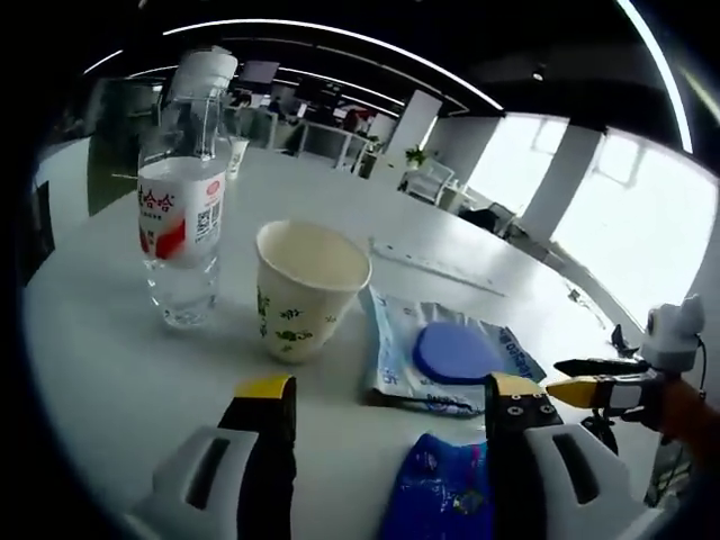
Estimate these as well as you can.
Prompt: If you subtract the horizontal image position of the blue disc from that of the upright white leaf-print paper cup, measured from the left edge, is the result positive?
Response: no

Prompt: In the horizontal range covered by the upright white leaf-print paper cup and the blue disc, is the blue disc at the left or right end?
Response: right

